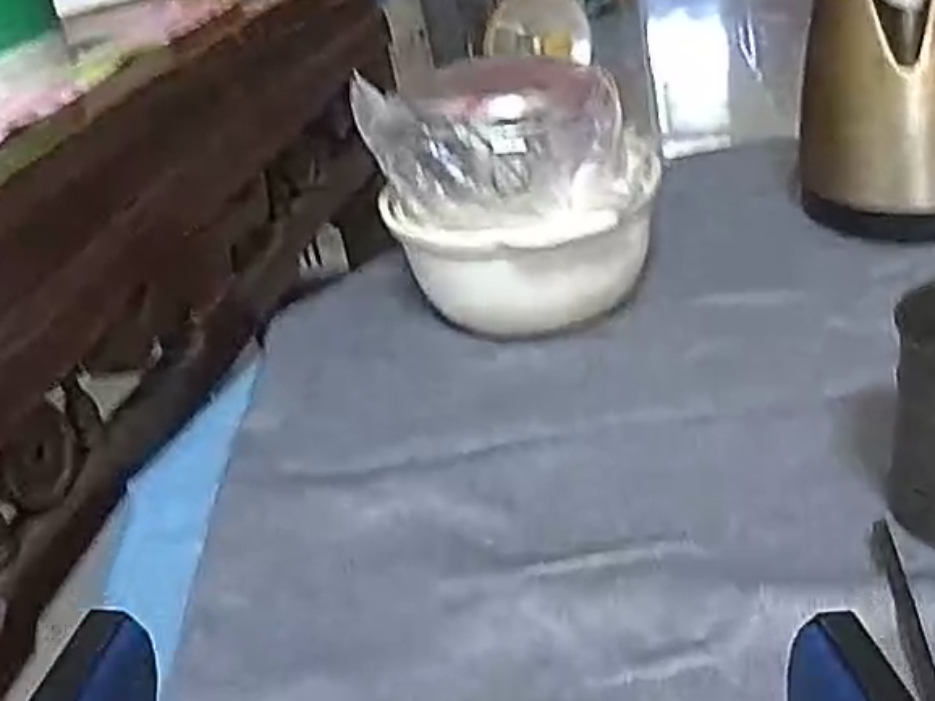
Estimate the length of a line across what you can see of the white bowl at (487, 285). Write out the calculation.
Real size ≈ 14.7 cm
Edge pixels: (408, 263), (643, 268)
Size in the image = sqrt((643 - 408)^2 + (268 - 263)^2) = 235 px
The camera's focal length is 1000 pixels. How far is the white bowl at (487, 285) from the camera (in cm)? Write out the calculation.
Depth = focal length * real size / size in the image = 1000 * 14.7 / 235 = 62.6 cm
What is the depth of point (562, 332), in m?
0.619
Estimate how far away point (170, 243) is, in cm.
61.8
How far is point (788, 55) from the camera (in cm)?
316.7
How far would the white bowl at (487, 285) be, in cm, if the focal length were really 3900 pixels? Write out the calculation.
Depth = focal length * real size / size in the image = 3900 * 14.7 / 235 = 244.0 cm
